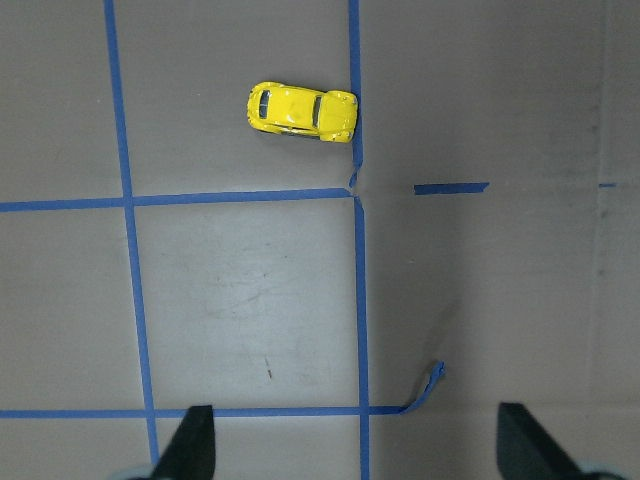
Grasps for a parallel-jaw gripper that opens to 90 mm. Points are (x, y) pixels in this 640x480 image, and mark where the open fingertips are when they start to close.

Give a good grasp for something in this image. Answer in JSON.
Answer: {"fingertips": [[298, 146], [306, 80]]}

